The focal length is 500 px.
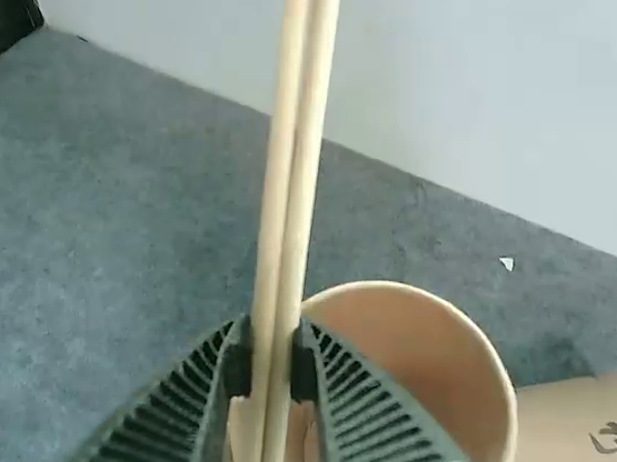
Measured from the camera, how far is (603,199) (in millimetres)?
360

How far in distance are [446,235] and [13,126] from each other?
408 millimetres

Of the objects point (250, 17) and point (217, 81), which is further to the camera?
point (217, 81)

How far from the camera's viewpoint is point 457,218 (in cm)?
40.4

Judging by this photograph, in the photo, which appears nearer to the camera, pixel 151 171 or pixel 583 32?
pixel 583 32

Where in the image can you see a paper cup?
(426, 341)

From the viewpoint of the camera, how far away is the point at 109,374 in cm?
32.6

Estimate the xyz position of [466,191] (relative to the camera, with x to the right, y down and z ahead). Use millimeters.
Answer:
(132, -33, 420)

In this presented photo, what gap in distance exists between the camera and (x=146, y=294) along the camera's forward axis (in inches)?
14.25

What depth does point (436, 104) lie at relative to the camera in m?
0.38

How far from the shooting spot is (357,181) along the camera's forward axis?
1.407 ft

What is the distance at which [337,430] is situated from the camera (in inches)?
3.43

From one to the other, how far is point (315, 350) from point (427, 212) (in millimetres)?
314

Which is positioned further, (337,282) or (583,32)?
(337,282)

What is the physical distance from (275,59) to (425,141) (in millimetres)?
146

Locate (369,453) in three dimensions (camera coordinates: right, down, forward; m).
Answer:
(0.010, 0.036, 0.082)

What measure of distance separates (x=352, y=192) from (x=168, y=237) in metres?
0.15

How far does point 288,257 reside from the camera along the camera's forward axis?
0.12m
